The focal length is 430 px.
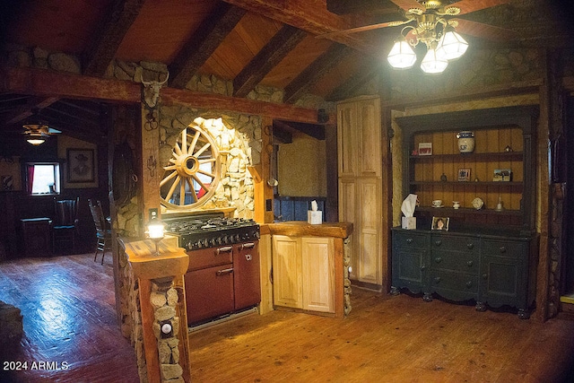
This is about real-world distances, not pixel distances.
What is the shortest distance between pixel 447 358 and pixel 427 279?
1.60 meters

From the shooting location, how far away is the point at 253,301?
187 inches

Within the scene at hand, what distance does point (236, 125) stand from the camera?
5.01 m

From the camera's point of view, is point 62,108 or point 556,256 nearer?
point 556,256

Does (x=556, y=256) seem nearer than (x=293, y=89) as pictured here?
Yes

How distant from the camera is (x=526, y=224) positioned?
4.59 meters

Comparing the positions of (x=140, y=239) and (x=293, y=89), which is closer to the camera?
(x=140, y=239)

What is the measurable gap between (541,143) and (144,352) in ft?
13.5

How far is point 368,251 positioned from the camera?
5.66 m

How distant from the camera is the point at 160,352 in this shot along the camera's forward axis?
2.99 m

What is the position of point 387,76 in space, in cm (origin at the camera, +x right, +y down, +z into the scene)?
(126, -143, 539)

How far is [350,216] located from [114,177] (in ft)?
9.86

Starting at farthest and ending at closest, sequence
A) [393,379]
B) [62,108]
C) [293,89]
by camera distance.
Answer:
[62,108] → [293,89] → [393,379]

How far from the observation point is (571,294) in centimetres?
459

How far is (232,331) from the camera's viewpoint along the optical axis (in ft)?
14.3

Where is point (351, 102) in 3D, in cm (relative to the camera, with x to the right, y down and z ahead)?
(84, -117, 568)

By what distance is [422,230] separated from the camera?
203 inches

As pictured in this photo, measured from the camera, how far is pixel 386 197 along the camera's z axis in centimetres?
545

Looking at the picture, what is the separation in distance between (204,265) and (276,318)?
1015 mm

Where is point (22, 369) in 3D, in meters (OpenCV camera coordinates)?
(-2.20, 1.48, 3.61)

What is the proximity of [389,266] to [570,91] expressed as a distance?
9.07ft

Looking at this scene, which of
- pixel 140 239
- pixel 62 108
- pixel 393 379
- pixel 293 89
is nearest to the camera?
pixel 393 379

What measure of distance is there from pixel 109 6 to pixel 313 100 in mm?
3086
